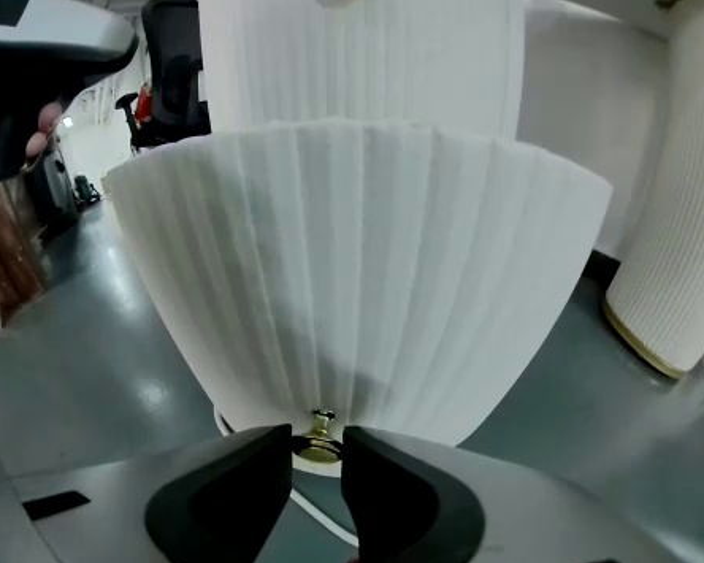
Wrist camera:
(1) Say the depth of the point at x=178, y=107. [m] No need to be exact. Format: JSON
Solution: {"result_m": 0.77}
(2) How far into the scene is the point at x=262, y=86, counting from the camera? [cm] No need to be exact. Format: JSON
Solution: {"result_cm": 15}
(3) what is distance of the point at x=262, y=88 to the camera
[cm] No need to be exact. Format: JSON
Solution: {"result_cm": 15}
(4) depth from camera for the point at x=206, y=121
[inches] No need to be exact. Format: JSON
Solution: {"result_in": 34}
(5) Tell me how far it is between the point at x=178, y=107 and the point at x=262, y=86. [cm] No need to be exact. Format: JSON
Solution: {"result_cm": 110}
